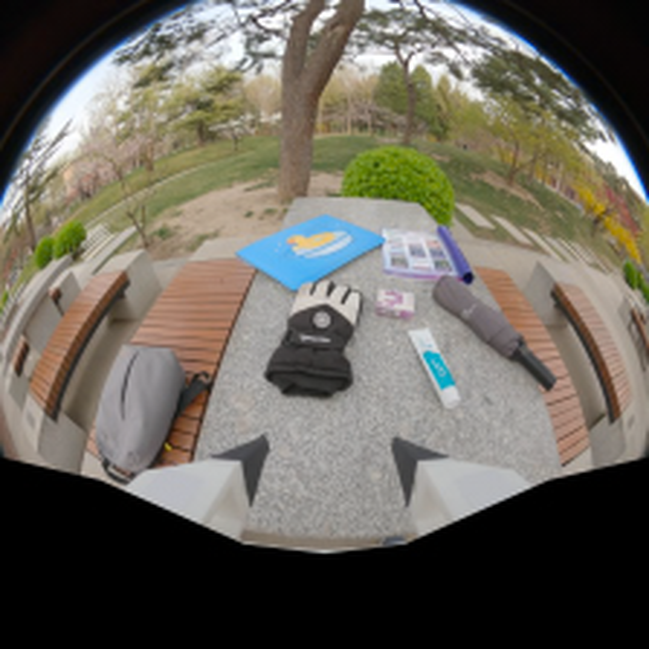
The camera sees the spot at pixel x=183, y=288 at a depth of 116.8 centimeters.
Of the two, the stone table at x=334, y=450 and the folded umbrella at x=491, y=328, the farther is the folded umbrella.
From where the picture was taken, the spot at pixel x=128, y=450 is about 47.1 centimeters away.
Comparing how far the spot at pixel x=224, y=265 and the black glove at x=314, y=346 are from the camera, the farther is the spot at pixel x=224, y=265.
